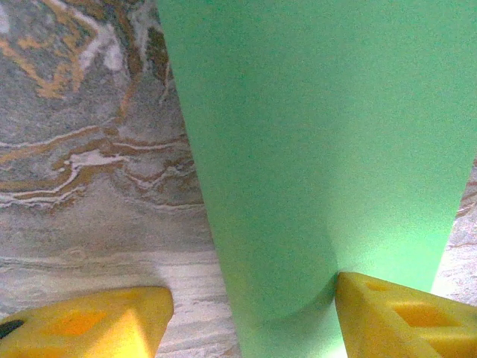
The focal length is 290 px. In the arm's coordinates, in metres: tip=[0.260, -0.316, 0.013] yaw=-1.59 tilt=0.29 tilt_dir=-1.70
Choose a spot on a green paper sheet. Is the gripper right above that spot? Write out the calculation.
Green paper sheet: at (330, 112)
Where the gripper would land: (245, 287)
Error right in the picture ≈ 0.021 m
Error up in the picture ≈ 0.055 m
Picture right, in the arm's axes = (cos(yaw), sin(yaw)) = (cos(-1.59), sin(-1.59)) = (-0.019, -1.000)
Picture up, in the arm's axes = (-sin(yaw), cos(yaw)) = (1.000, -0.019)
Move = error right × picture right + error up × picture up = 0.021 × (-0.019, -1.000) + 0.055 × (1.000, -0.019) = (0.055, -0.022) m
Goal = tip + move = (0.260, -0.316) + (0.055, -0.022) = (0.315, -0.338) m
Distance to move = √(0.055² + (-0.022)²) = 0.059 m
Lined up (within 0.02 m)? 0.059 ≥ 0.02, so no
